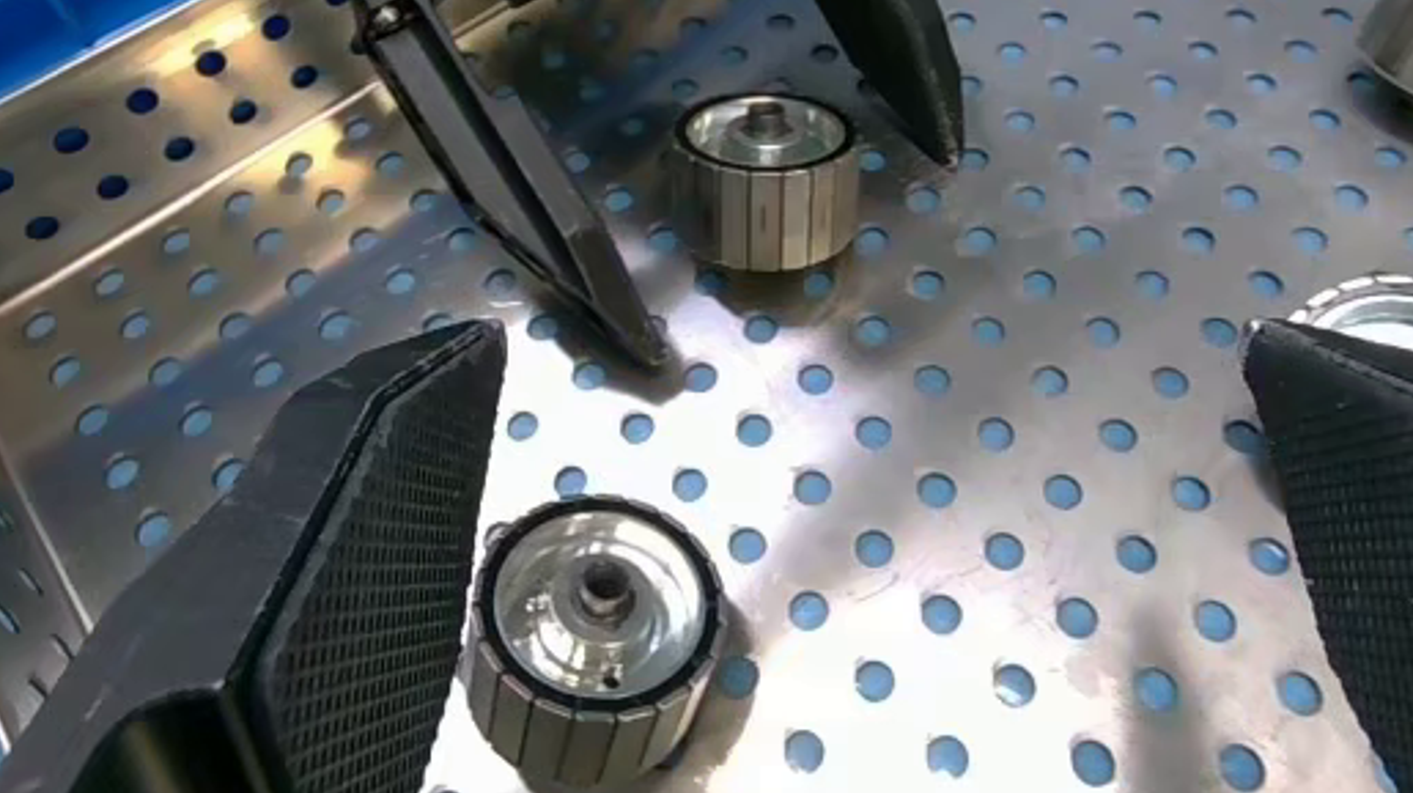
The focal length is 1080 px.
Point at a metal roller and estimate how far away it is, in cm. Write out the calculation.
Location: (764, 168)
Endpoints: (673, 182), (857, 182)
Span in the image = 857 - 673 = 184 px
True span ≈ 3.4 cm
Depth = focal length × true span / span in the image = 1080 × 3.4 / 184 = 20.0 cm
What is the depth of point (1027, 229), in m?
0.219
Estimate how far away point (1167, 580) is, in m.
0.176
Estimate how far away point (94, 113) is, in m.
0.213
